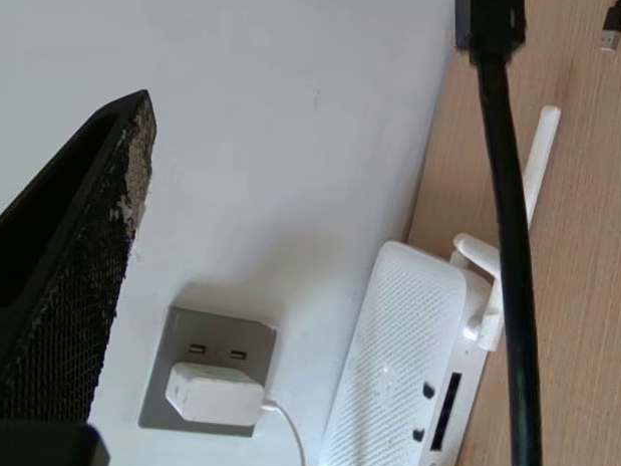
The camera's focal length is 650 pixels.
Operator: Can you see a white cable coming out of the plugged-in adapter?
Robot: Yes, a thin white cable comes out of the adapter.
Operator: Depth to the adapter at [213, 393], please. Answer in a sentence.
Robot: The range from the camera to the adapter at [213, 393] is 46.1 centimeters.
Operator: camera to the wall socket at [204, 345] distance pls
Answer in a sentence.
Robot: From the viewpoint of this photo, the wall socket at [204, 345] is 49.5 centimeters away.
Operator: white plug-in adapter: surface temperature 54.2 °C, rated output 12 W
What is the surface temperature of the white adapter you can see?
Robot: It is 54.2 °C.
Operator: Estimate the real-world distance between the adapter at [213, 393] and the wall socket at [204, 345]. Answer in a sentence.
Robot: A string stretched from the adapter at [213, 393] to the wall socket at [204, 345] would measure 4.3 centimeters.
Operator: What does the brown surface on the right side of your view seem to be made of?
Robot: It seems to be made of wood or a wood-look laminate.
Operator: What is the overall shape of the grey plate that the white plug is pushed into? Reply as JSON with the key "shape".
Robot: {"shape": "square"}
